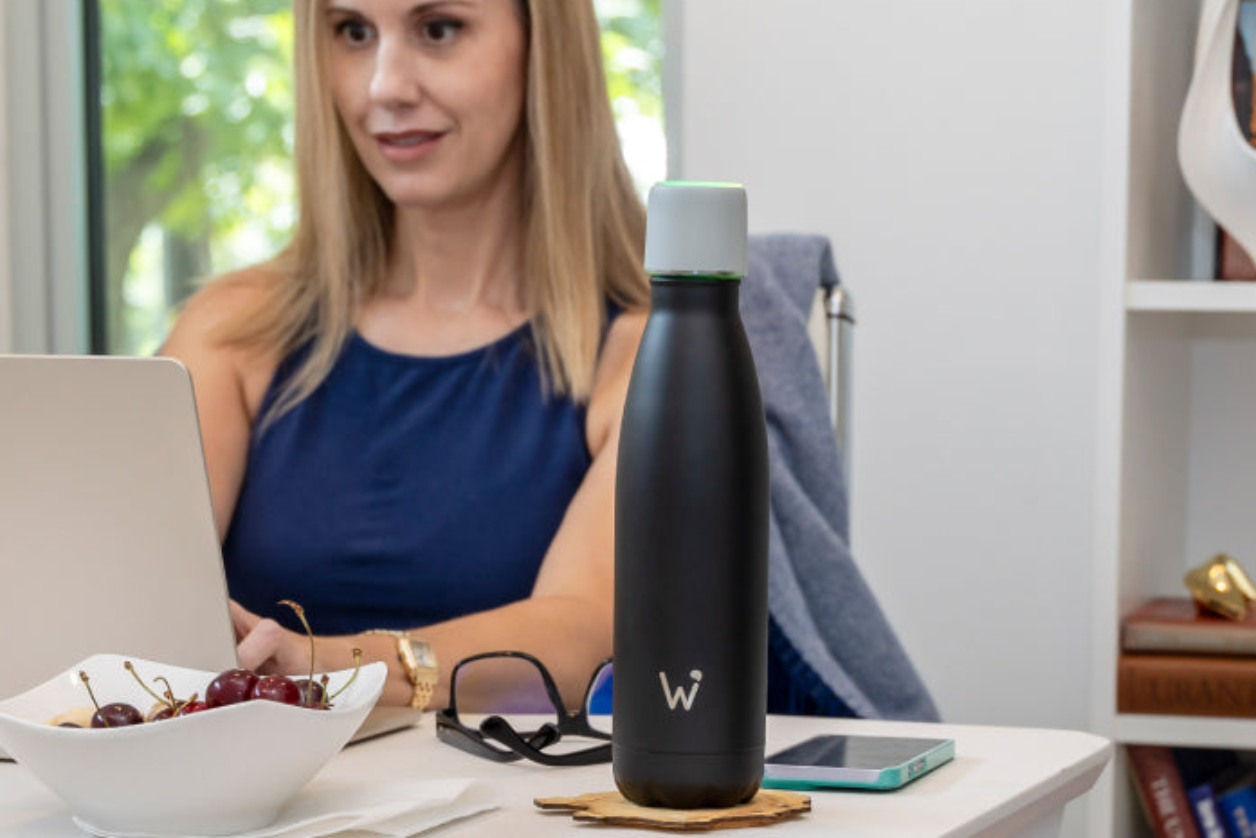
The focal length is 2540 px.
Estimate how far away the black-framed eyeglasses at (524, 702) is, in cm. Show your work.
Edge pixels: (435, 720), (610, 733)
Actual size across the line of sight ≈ 8.8 cm
Size in pixels = √((610 - 435)² + (733 - 720)²) = 175 px
Distance = focal length × actual size / size in pixels = 2540 × 8.8 / 175 = 127.7 cm
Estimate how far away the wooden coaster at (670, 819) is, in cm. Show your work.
Edge pixels: (541, 810), (812, 807)
Actual size across the line of sight ≈ 11.6 cm
Size in pixels = √((812 - 541)² + (810 - 807)²) = 271 px
Distance = focal length × actual size / size in pixels = 2540 × 11.6 / 271 = 108.7 cm
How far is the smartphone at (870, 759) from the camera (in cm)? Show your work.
Edge pixels: (767, 757), (954, 759)
Actual size across the line of sight ≈ 8.7 cm
Size in pixels = √((954 - 767)² + (759 - 757)²) = 187 px
Distance = focal length × actual size / size in pixels = 2540 × 8.7 / 187 = 118.2 cm
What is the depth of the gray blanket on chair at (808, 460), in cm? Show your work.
Edge pixels: (817, 235), (858, 719)
Actual size across the line of sight ≈ 34.5 cm
Size in pixels = √((858 - 817)² + (719 - 235)²) = 486 px
Distance = focal length × actual size / size in pixels = 2540 × 34.5 / 486 = 180.3 cm
